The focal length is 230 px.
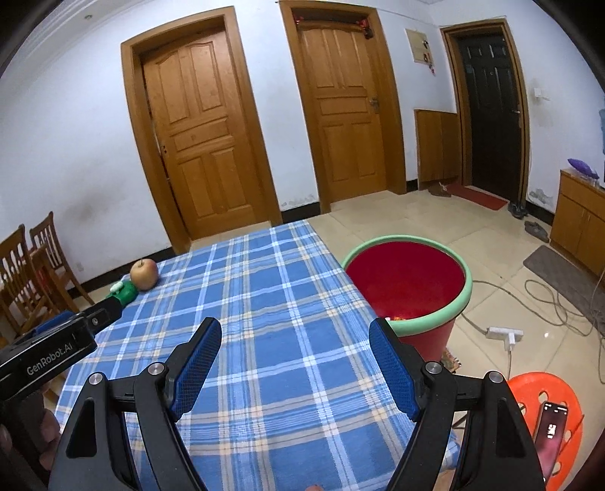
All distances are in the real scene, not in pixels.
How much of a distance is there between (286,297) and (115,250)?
2077 millimetres

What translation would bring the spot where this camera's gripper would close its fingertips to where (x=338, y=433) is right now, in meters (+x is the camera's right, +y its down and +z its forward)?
(0.036, 0.120, 0.034)

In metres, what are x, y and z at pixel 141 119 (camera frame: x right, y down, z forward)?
(-1.192, -1.056, 1.248)

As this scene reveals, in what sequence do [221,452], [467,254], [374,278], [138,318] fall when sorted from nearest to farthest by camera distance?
[221,452], [138,318], [374,278], [467,254]

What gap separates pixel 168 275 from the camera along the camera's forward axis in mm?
475

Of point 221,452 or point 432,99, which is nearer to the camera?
point 221,452

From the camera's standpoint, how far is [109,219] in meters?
1.50

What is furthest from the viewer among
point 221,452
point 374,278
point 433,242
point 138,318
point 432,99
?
point 432,99

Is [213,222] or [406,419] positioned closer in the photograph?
[406,419]

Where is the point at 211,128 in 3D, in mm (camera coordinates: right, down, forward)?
(-716, -1086, 1645)

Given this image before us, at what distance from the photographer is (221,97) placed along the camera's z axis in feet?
4.98

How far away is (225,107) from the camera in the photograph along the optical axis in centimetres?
156.8

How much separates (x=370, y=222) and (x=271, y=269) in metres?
1.49

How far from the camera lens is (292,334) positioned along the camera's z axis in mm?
280

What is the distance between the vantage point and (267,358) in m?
0.25

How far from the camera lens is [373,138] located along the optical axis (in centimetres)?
203.4

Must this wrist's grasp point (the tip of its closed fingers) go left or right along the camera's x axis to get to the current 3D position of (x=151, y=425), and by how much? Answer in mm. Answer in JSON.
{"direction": "left", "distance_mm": 43}

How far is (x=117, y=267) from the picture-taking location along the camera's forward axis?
1702 millimetres

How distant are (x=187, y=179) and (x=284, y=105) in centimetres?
104.1

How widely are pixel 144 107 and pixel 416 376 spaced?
218.4 centimetres

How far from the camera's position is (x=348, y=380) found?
0.21 meters

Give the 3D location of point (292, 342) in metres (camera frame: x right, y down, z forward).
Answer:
(-0.006, 0.101, 0.269)

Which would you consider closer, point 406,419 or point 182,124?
point 406,419

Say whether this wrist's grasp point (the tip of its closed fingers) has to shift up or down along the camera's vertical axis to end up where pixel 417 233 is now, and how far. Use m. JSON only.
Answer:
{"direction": "up", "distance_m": 0.212}

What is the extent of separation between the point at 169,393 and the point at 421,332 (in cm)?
29.4

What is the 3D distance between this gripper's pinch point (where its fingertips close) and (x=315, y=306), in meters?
0.19

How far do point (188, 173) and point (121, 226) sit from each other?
2.475ft
